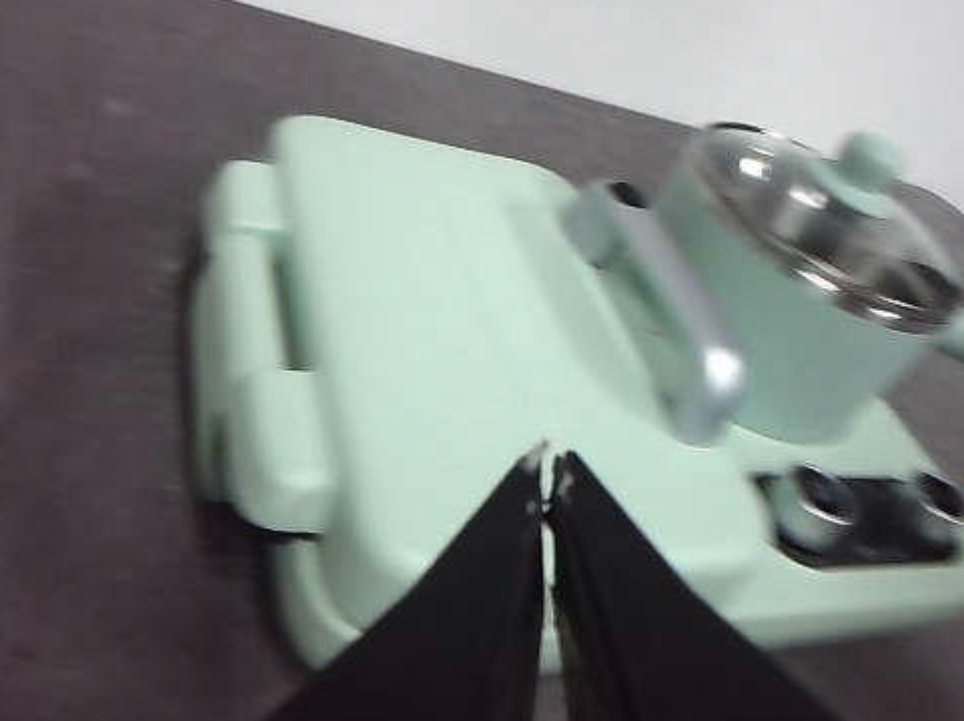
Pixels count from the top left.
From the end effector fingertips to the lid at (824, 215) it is 34.9 centimeters.
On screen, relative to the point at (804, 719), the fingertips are higher.
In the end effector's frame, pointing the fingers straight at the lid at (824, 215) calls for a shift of 13.3 centimeters to the right and 6.1 centimeters down.
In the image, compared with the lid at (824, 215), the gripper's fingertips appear lower.
